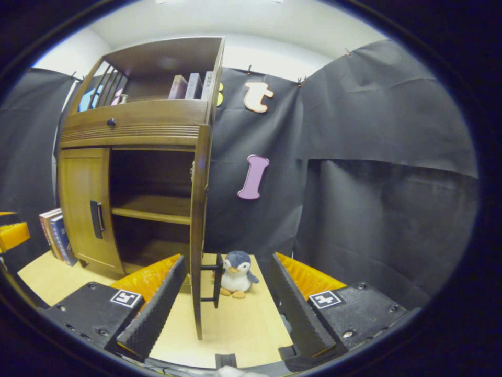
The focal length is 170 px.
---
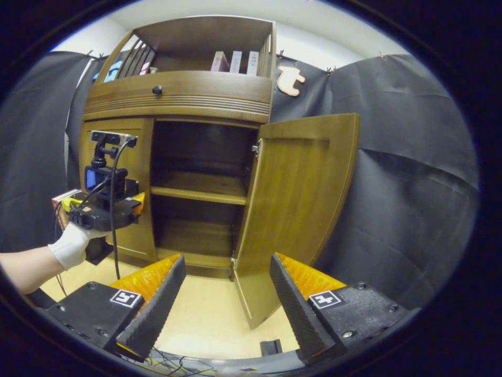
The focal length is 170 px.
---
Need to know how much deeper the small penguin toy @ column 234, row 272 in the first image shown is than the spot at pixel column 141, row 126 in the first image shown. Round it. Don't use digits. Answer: Seven inches
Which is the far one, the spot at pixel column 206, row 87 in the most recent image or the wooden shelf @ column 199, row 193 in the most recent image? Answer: The wooden shelf @ column 199, row 193 in the most recent image
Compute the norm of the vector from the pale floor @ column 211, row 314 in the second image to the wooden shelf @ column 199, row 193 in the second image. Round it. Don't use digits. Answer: Eighteen inches
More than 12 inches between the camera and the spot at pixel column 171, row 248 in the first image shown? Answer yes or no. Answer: Yes
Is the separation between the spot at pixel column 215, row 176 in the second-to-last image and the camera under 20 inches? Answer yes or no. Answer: No
